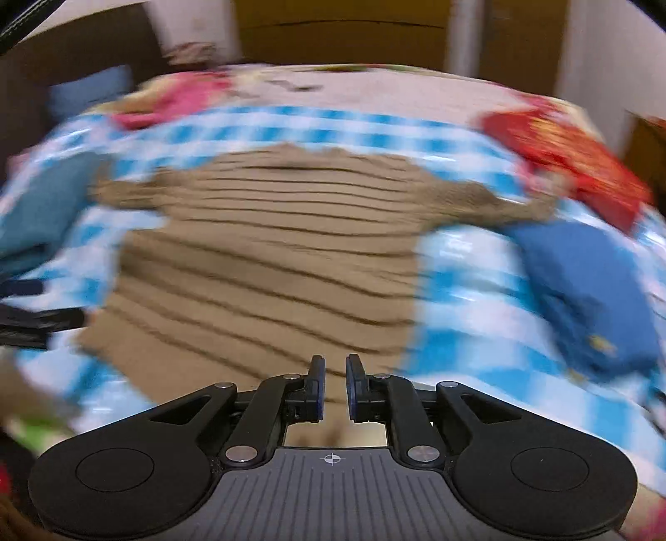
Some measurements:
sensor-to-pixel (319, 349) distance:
24.7 cm
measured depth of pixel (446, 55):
162.0 cm
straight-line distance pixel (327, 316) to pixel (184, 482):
22.1 cm
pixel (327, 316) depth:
26.3 cm
